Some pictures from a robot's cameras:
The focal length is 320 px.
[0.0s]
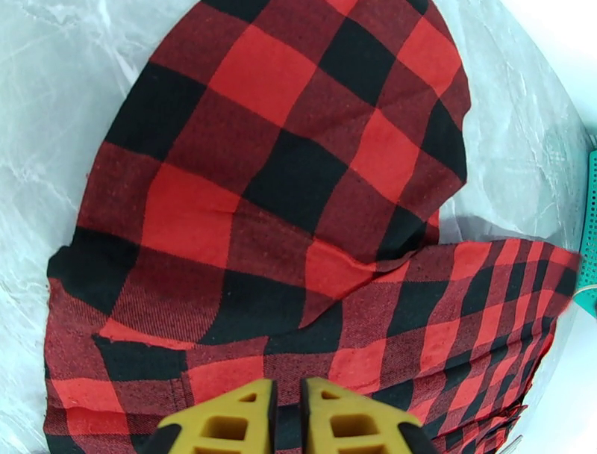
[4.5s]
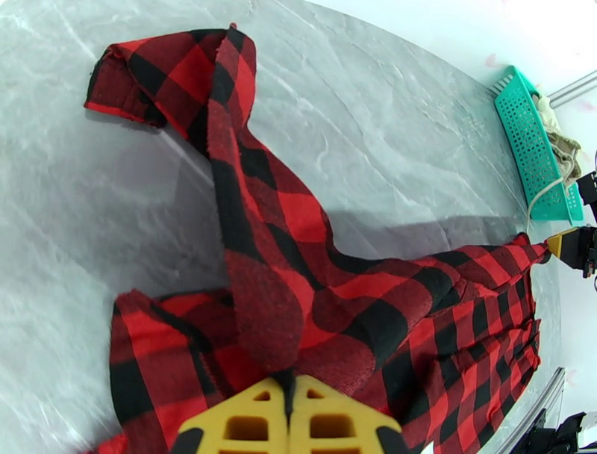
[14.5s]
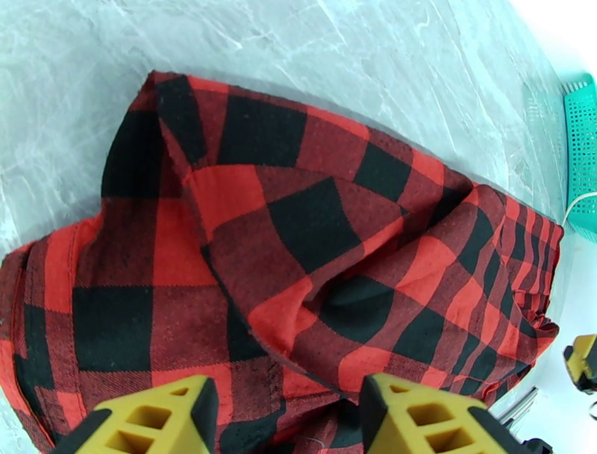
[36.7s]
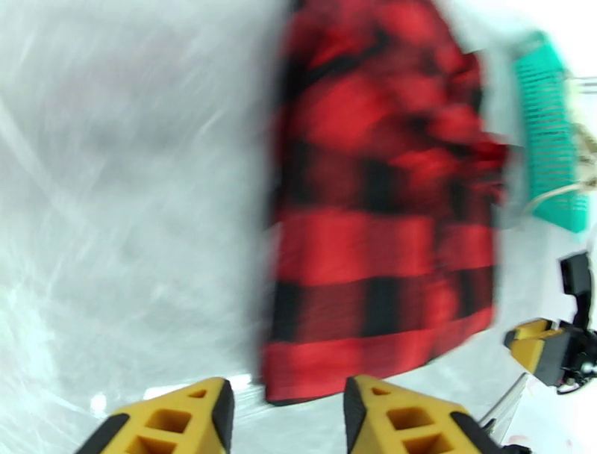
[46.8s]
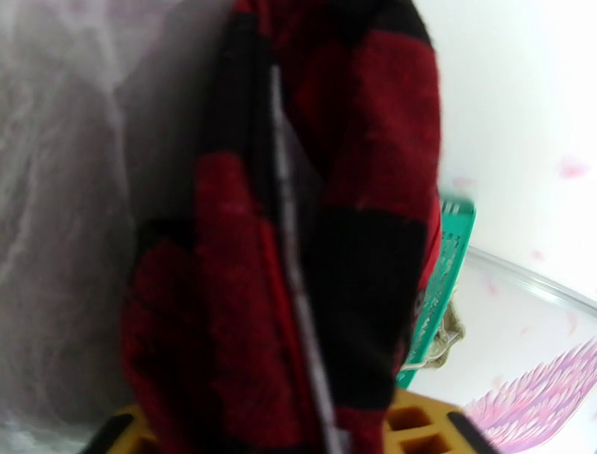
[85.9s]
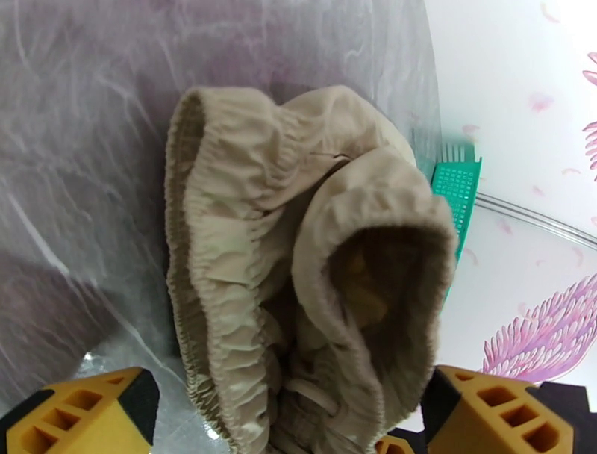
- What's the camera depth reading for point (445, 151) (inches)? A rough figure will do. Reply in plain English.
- Point (445, 151) sits about 27 in away.
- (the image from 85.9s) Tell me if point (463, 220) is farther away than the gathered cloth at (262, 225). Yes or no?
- yes
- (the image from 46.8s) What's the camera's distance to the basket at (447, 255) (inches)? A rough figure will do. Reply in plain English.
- Its depth is about 18 in.
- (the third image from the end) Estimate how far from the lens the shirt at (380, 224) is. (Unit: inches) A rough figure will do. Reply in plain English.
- Maybe 8 in.
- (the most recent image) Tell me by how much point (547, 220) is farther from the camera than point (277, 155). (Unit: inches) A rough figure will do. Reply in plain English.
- Depth difference is 23 in.
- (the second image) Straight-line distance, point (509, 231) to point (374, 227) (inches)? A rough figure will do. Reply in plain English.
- I get 13 in.
